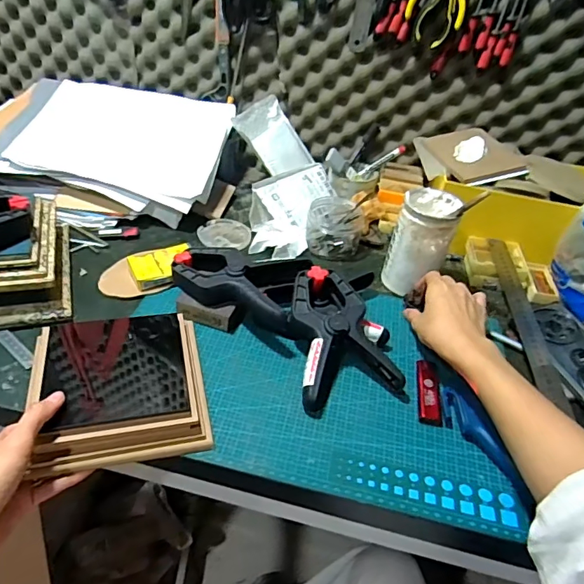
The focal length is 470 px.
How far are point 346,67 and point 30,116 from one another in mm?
503

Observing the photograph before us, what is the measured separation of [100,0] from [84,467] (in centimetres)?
74.1

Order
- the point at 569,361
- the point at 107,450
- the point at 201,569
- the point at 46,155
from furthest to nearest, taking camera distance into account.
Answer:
the point at 201,569 > the point at 46,155 > the point at 569,361 > the point at 107,450

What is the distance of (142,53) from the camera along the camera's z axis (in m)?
0.812

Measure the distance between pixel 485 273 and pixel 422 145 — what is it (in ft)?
0.759

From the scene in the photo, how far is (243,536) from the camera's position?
109.9cm

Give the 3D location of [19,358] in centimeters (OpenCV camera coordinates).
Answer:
(-29.3, 7.1, 50.0)

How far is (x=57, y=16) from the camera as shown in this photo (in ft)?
2.639

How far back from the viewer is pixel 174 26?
0.777 m

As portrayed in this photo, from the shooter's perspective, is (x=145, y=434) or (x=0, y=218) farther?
(x=0, y=218)

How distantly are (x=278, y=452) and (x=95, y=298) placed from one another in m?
0.303

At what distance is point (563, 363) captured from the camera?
0.563m

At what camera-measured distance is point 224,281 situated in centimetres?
54.9

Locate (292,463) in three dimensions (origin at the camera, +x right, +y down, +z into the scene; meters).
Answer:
(0.000, 0.161, 0.443)

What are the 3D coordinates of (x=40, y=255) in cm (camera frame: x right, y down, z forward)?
(-28.6, -4.1, 53.1)

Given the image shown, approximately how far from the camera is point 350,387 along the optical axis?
0.520 meters

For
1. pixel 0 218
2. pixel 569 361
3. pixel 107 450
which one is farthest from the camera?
pixel 569 361

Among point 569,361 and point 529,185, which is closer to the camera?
point 569,361

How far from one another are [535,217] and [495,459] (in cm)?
37.7

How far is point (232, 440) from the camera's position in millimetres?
454

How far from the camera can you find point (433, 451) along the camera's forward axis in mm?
472

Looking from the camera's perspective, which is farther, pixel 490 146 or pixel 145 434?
pixel 490 146

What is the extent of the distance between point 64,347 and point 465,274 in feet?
3.936
